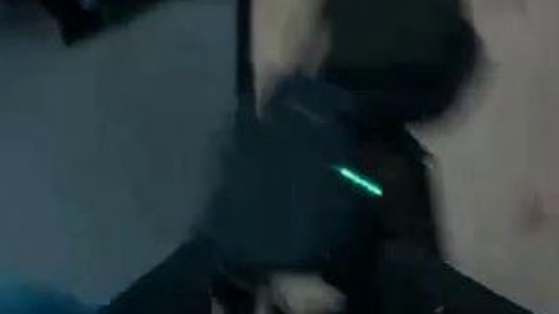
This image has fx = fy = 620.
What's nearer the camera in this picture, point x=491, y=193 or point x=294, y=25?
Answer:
point x=491, y=193
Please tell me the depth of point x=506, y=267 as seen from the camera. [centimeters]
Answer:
It's about 39.1 centimetres away.
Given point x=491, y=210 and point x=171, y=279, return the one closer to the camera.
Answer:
Point x=171, y=279 is nearer.
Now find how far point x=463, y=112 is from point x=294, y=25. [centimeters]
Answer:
That's roughly 23.7 centimetres.
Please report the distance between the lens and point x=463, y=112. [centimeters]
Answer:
Roughly 48.4 centimetres from the viewpoint.
